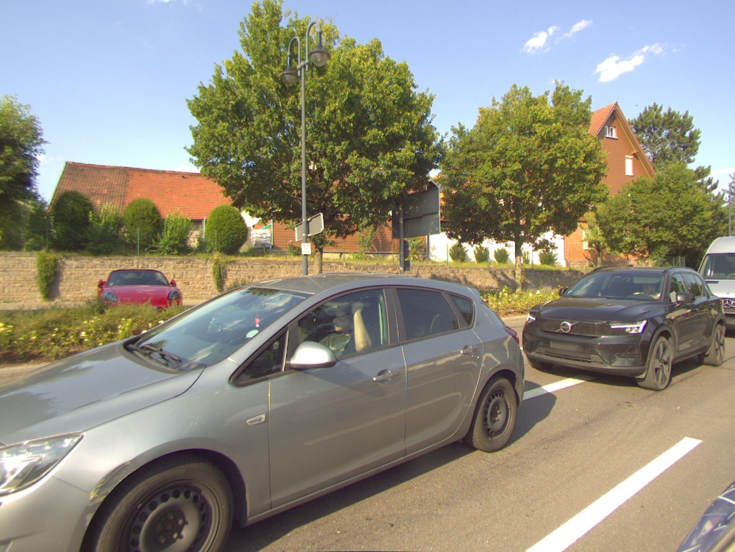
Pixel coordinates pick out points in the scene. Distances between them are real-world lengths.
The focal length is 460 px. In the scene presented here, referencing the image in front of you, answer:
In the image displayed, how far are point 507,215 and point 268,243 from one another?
13682 millimetres

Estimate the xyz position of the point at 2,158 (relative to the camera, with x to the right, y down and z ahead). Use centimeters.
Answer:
(-1487, -462, 1846)

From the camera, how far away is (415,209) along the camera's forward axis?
15.1m

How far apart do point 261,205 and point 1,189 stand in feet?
42.5

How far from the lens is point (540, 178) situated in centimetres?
1808

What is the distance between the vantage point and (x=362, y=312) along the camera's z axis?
3.23 metres

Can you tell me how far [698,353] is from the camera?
697cm

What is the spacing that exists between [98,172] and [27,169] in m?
21.2

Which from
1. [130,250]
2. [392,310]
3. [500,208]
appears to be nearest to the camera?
[392,310]

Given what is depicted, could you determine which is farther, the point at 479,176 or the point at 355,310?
the point at 479,176

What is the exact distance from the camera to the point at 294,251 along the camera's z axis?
84.7 ft

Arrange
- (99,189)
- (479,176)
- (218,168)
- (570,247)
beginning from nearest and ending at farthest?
(218,168)
(479,176)
(570,247)
(99,189)

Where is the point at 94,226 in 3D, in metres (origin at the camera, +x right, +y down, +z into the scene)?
(-12.00, -2.09, 19.98)

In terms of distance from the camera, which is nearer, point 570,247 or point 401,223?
point 401,223

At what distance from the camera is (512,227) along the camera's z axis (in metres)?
18.5

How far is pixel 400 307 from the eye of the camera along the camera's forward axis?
3344 mm

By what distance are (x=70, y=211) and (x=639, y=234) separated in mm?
27771

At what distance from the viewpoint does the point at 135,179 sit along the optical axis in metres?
39.7

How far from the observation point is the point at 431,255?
98.7 ft

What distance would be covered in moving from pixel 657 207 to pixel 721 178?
21.1 metres

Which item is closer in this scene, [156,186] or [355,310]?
[355,310]

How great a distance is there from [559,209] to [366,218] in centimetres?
1168

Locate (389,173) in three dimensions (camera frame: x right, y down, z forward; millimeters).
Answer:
(565, -2532, 11676)
